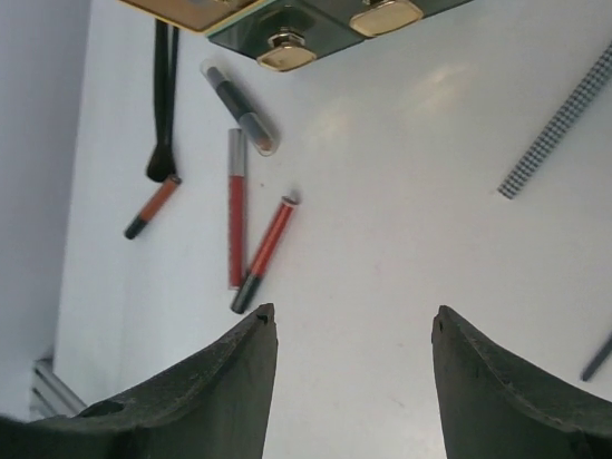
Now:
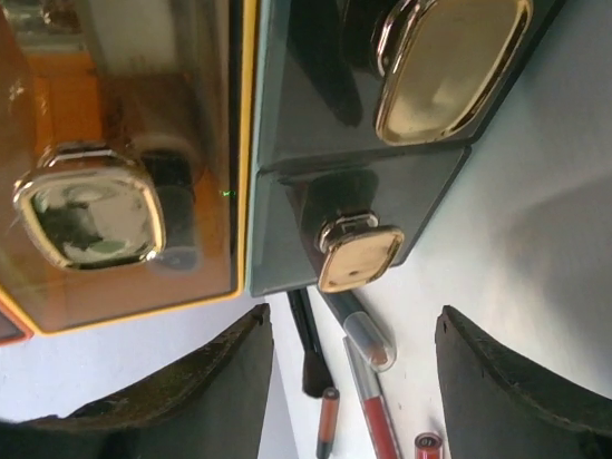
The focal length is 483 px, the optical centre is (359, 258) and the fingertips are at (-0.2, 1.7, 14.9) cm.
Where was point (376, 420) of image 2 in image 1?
[235, 193]
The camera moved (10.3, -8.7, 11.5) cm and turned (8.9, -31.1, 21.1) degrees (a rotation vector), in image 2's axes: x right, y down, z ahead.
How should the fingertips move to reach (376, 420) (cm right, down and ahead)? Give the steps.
In image 1: (235, 193)
Lens distortion: small
Without the rotation = (235, 193) rotated by (-8.9, 31.1, -21.1) degrees = (497, 268)
Shift in y = 268 - 420 = -152 px
Pixels from centre = 268 - 258 = 10 px
Depth = (focal length × move down - pixels from centre × move ahead) / shift = (483 × (-8.7) - 10 × 11.5) / (-152) = (-4202.1 - 115) / (-152) = -4317.1 / (-152) = 28.4 cm
Right of the camera = (x - centre x) × depth / focal length = (376 - 359) × 28.4 / 483 = 1.0 cm
Down from the camera = (y - centre y) × depth / focal length = (420 - 258) × 28.4 / 483 = 9.5 cm
Offset = (right, down, depth) - fingertips = (1.0, 9.5, 28.4) - (-0.2, 1.7, 14.9) = (1.2, 7.8, 13.5) cm
If I closed now, would that point be between the fingertips? no
